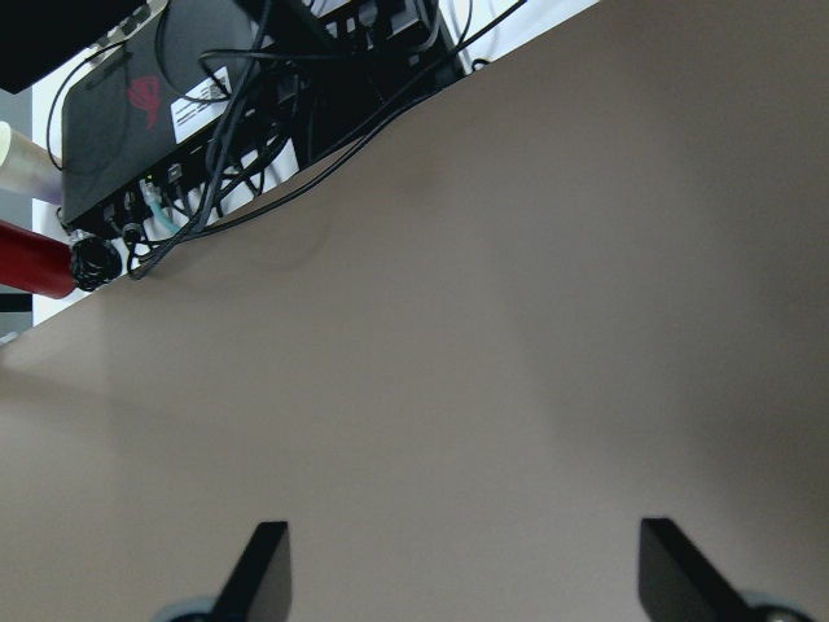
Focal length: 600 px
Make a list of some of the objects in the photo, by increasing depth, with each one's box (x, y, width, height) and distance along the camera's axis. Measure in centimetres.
- black cable: [405, 6, 35, 48], 42.3 cm
- black cable: [70, 236, 53, 56], 57.9 cm
- red cylinder: [0, 220, 75, 79], 60.6 cm

